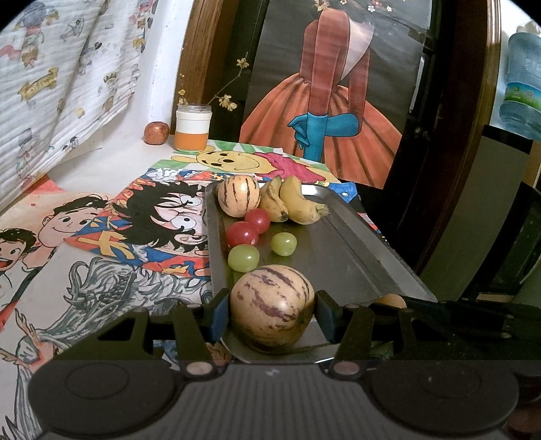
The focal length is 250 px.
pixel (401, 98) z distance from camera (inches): 29
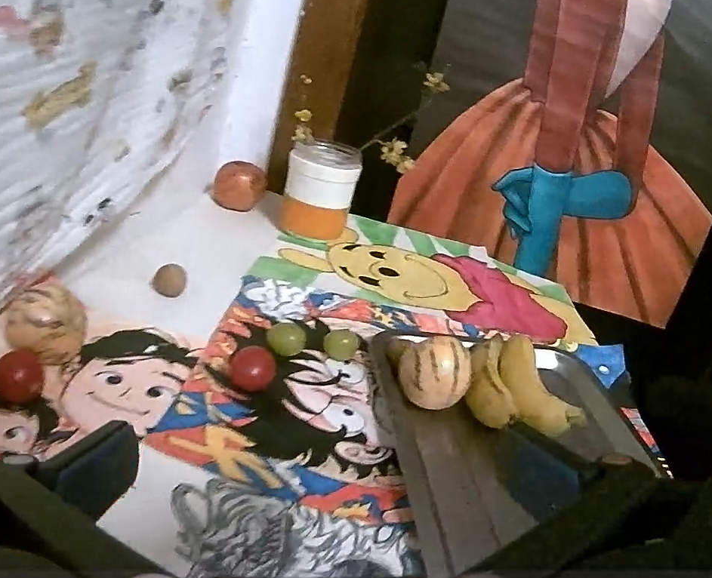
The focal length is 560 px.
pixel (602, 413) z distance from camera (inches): 16
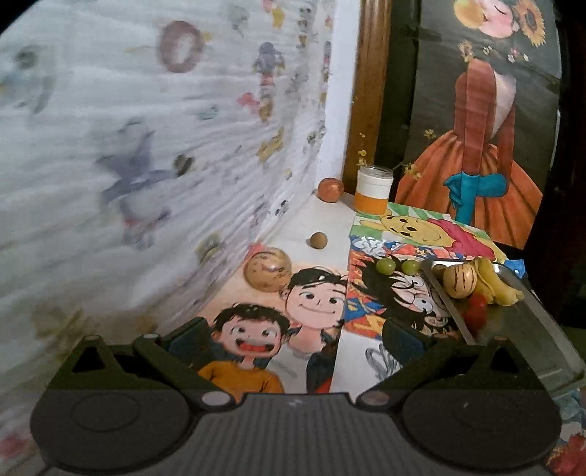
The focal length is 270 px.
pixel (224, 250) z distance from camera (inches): 9
